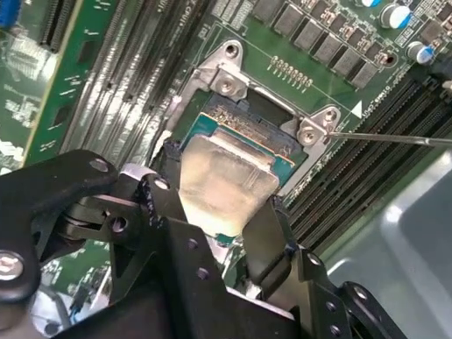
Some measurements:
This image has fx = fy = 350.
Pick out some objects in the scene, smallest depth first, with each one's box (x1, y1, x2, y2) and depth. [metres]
1. silver cylindrical capacitor: [380, 4, 412, 29], 0.133 m
2. black memory slot: [39, 0, 76, 53], 0.135 m
3. silver cylindrical capacitor: [406, 41, 434, 65], 0.142 m
4. metal CPU socket: [180, 129, 279, 237], 0.144 m

